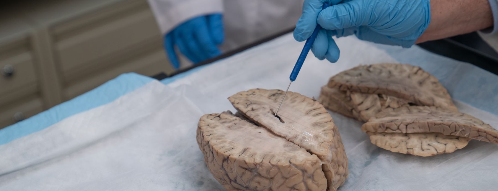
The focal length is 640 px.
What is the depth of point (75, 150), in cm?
72.3
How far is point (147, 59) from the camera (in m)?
1.358
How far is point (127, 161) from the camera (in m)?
0.714
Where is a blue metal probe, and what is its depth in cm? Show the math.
Pixel: (301, 57)
Edges: (275, 115), (327, 4)
Size in pixels = √((327 − 275)² + (115 − 4)²) = 123 px
True size ≈ 13.6 cm
Depth = focal length × true size / size in pixels = 640 × 13.6 / 123 = 70.8 cm
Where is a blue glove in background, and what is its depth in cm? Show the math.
Pixel: (196, 39)
Edges: (166, 53), (222, 26)
Size in pixels = √((222 − 166)² + (53 − 26)²) = 62 px
True size ≈ 9.4 cm
Depth = focal length × true size / size in pixels = 640 × 9.4 / 62 = 97.0 cm
